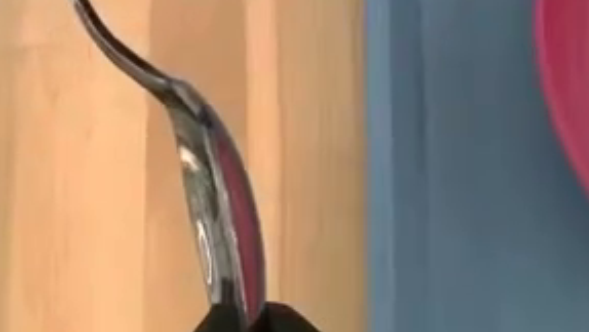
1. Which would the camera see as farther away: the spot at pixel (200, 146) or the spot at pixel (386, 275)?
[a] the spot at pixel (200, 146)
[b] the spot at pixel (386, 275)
b
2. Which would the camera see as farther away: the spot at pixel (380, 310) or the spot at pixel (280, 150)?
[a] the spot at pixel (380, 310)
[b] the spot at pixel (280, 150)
b
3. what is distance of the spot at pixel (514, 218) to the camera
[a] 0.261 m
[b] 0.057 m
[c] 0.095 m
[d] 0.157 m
a
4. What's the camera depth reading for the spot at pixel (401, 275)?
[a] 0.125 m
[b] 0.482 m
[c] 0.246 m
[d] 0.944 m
c
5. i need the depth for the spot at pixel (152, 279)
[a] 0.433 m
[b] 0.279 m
b
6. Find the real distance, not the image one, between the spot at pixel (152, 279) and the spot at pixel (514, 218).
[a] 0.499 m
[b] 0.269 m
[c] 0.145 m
c
